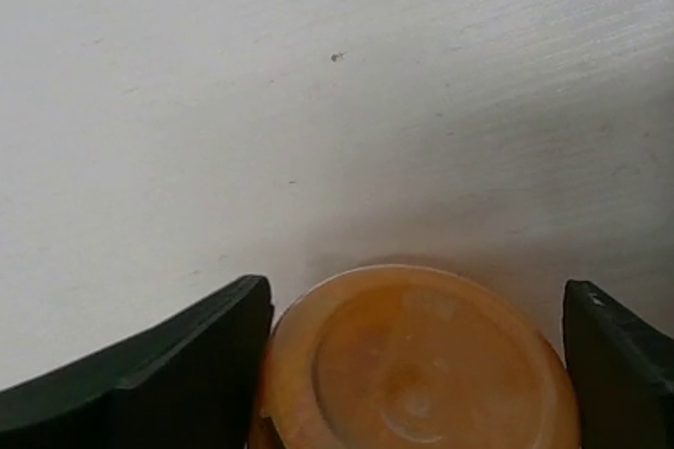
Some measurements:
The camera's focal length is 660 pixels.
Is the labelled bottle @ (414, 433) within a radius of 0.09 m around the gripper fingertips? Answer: yep
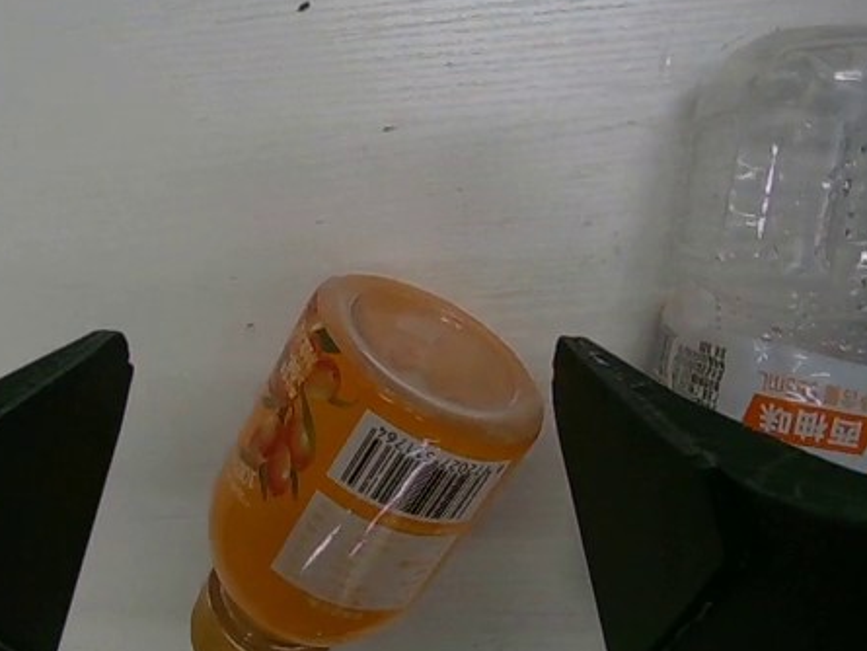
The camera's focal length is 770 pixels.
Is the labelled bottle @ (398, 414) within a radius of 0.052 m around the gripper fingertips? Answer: yep
